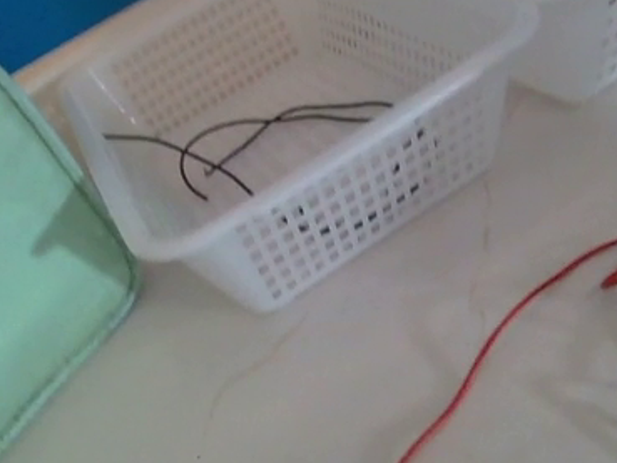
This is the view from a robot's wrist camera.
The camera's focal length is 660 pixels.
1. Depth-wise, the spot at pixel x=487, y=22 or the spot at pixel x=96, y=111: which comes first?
the spot at pixel x=487, y=22
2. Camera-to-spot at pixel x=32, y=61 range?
57.1 centimetres
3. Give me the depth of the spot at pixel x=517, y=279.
36.8 centimetres
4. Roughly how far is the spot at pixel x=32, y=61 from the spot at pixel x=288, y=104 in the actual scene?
23.0 centimetres
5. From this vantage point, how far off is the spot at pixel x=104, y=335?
45.0 centimetres
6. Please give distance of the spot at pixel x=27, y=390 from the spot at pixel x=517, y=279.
30.6 centimetres
